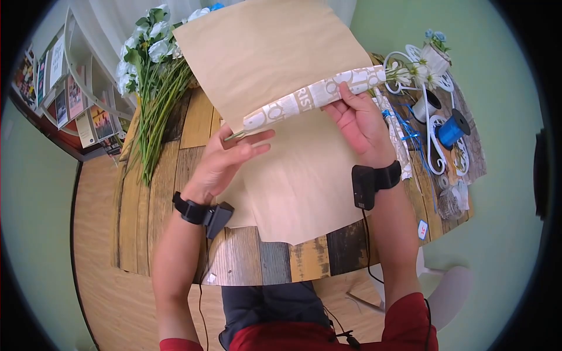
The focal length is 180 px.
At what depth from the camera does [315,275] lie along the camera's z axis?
1.020ft

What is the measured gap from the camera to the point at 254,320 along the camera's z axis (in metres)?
0.410

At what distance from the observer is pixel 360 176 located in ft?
0.722

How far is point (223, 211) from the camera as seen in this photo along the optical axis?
289 mm

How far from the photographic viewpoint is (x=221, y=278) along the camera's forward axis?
1.018 ft

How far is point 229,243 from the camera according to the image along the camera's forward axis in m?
0.339

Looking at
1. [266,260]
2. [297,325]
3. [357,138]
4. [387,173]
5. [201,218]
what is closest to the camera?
[387,173]

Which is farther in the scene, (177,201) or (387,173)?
(177,201)

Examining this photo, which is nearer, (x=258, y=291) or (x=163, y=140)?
(x=163, y=140)

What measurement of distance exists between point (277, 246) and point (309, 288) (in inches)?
9.22

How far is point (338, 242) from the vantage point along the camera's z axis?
13.21 inches

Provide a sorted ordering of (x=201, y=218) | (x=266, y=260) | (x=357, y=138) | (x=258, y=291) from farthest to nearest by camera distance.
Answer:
1. (x=258, y=291)
2. (x=266, y=260)
3. (x=201, y=218)
4. (x=357, y=138)

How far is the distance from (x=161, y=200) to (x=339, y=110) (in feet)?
1.403

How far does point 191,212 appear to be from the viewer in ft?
0.866

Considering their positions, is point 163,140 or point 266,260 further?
point 163,140

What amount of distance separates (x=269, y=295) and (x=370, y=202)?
0.416m

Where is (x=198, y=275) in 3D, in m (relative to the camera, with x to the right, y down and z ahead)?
(-0.150, 0.205, 0.299)

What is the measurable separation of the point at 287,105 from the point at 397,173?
0.195m

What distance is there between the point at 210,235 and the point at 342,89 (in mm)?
328

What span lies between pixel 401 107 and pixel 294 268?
59.9 cm

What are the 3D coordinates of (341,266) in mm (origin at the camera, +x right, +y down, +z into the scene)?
(141, 190, 317)

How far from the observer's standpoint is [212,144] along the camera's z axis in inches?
10.46

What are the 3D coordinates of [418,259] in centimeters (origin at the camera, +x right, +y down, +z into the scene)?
(65.9, 38.7, 54.2)
